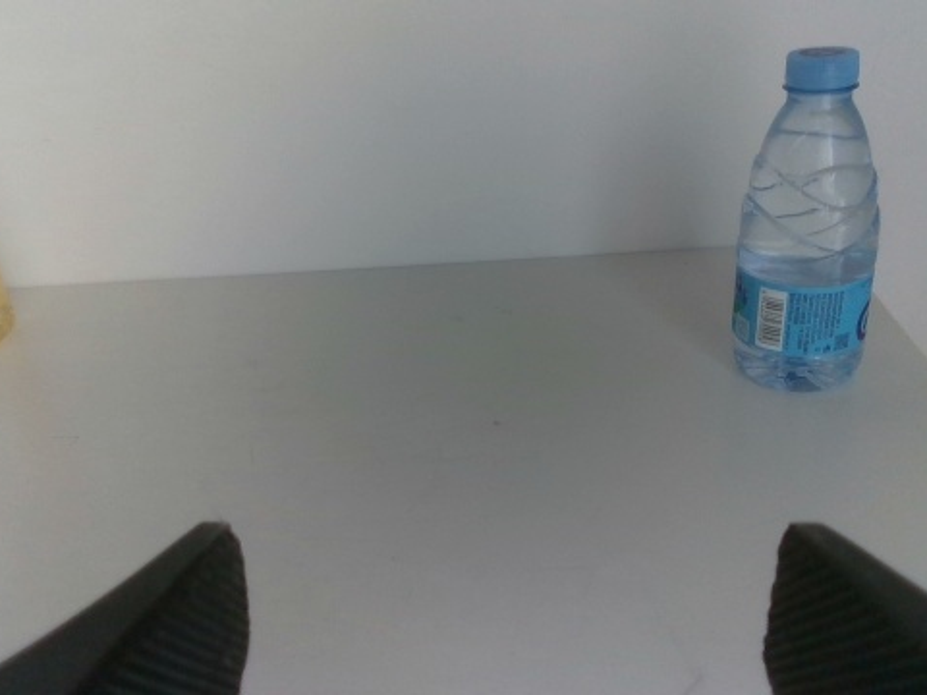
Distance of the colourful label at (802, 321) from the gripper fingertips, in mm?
341 millimeters
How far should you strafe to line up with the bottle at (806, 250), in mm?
right 152 millimeters
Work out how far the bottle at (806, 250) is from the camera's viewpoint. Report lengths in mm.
407 millimeters
